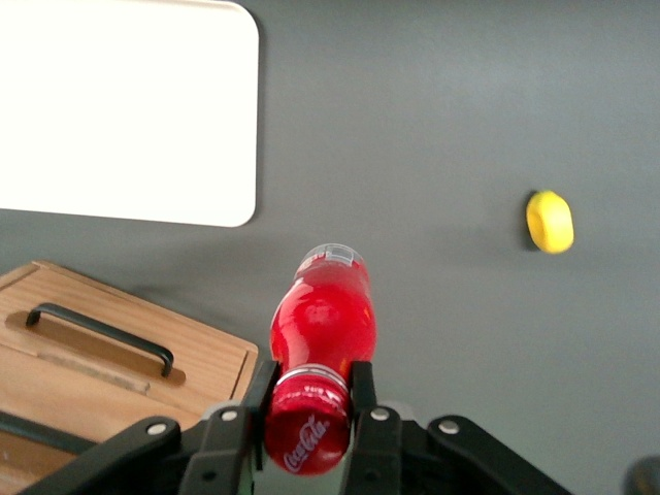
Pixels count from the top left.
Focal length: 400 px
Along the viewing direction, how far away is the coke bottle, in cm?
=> Close to 16.6 cm.
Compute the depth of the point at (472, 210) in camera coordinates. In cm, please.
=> Roughly 54.1 cm from the viewpoint.
